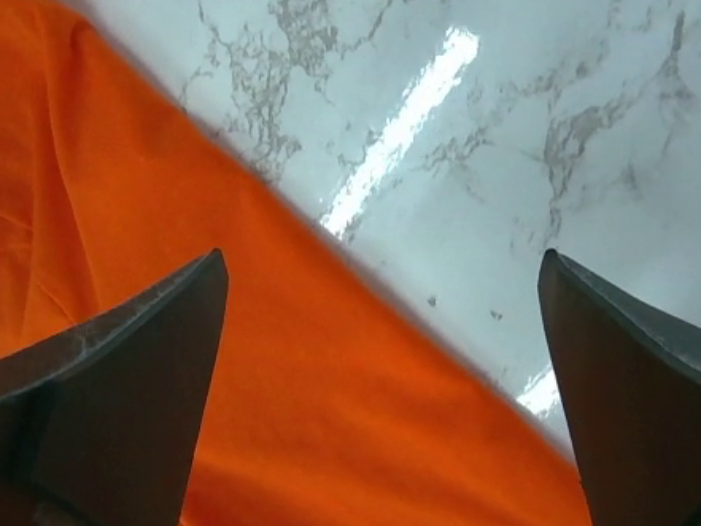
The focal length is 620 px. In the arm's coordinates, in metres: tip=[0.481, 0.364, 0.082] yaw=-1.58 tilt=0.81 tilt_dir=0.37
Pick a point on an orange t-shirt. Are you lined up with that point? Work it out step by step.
Orange t-shirt: pixel (50, 186)
Going straight down, the gripper lands at: (451, 223)
Error right in the image ≈ -0.168 m
Error up in the image ≈ 0.007 m
Image right, in the arm's axes = (cos(yaw), sin(yaw)) = (cos(-1.58), sin(-1.58)) = (-0.009, -1.000)
Image up, in the arm's axes = (-sin(yaw), cos(yaw)) = (1.000, -0.009)
Move = error right × image right + error up × image up = -0.168 × (-0.009, -1.000) + 0.007 × (1.000, -0.009) = (0.009, 0.168) m
Target = tip + move = (0.481, 0.364) + (0.009, 0.168) = (0.490, 0.532) m
Length of the move = √(0.009² + 0.168²) = 0.168 m
Lined up (within 0.02 m)? 0.168 ≥ 0.02, so no
